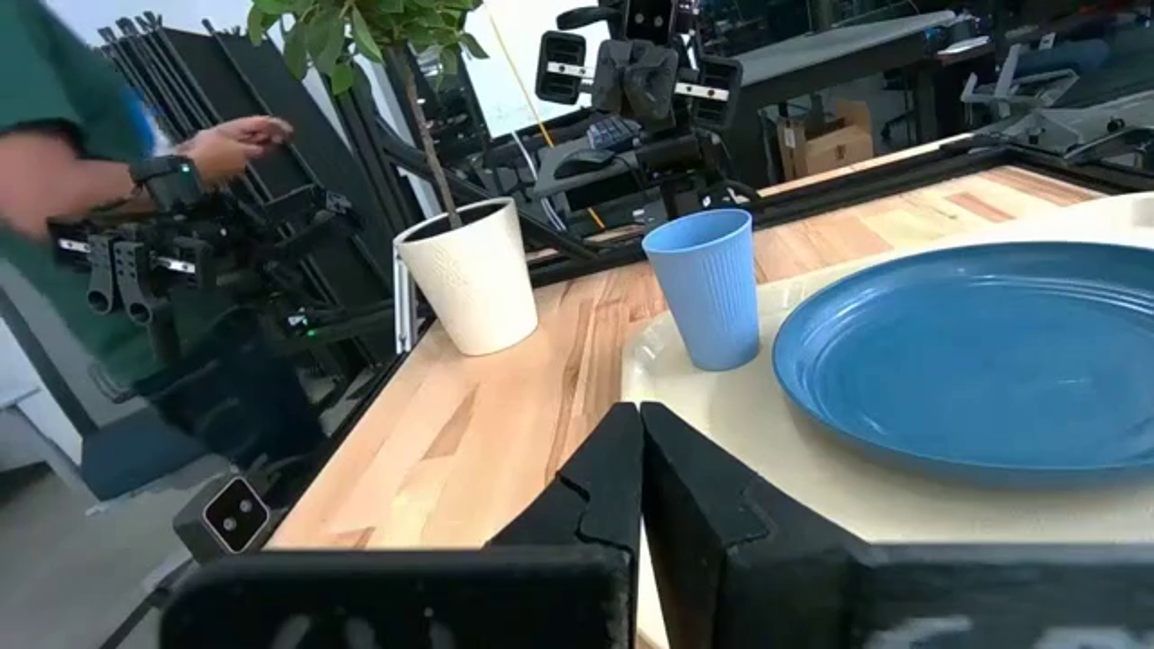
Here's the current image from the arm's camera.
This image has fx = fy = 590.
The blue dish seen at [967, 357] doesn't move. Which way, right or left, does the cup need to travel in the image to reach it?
right
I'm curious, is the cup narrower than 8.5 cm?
yes
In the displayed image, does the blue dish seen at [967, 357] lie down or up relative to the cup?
down
